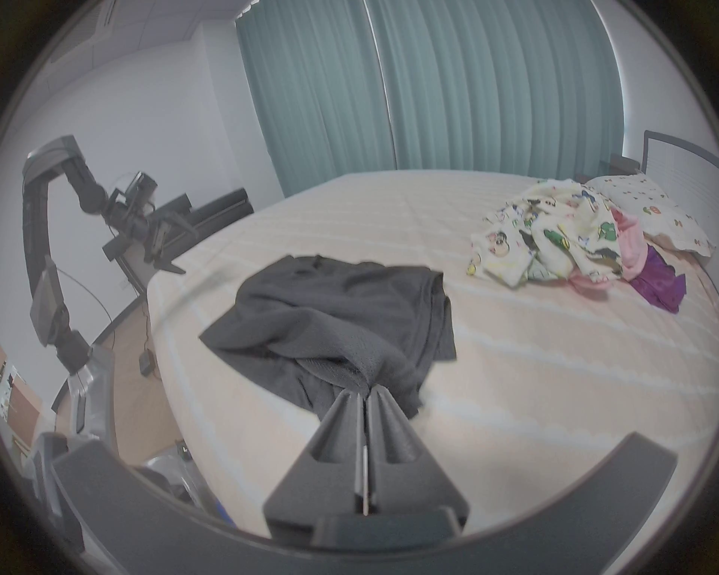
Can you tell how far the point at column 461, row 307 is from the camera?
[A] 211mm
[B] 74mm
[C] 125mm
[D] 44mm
[A] 211mm
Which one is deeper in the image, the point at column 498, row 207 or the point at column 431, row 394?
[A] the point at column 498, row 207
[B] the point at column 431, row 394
[A] the point at column 498, row 207
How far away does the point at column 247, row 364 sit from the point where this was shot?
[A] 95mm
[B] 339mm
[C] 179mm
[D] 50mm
[C] 179mm
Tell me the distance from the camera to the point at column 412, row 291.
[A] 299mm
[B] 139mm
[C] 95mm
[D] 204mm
[D] 204mm
